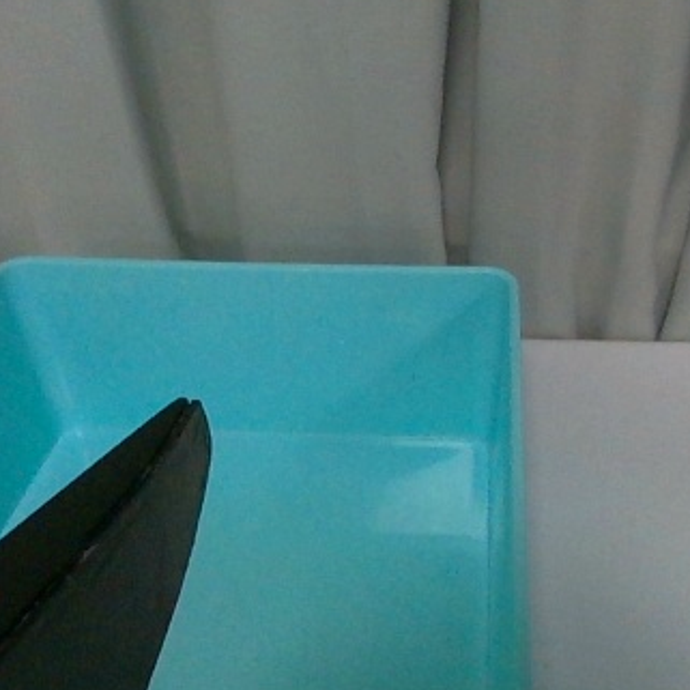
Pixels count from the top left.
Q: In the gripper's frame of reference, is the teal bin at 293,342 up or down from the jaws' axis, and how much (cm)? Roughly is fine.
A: Move the gripper 19 cm down.
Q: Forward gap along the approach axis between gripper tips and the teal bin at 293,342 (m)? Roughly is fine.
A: Still 0.25 m.
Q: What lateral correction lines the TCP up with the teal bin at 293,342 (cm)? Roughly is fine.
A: Estimate: 9 cm to the left.
